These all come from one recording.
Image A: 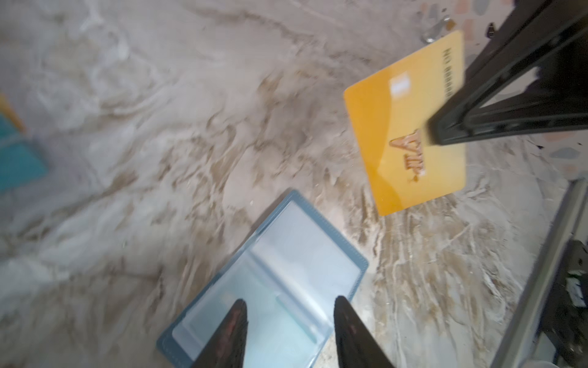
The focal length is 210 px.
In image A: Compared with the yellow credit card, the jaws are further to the left in the image.
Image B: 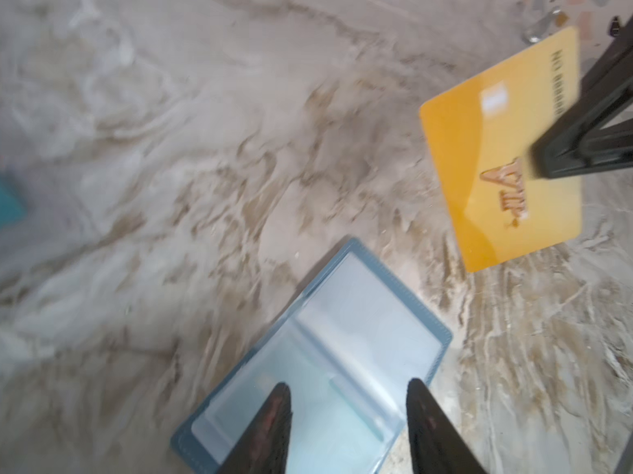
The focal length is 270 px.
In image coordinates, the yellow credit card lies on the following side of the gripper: right.
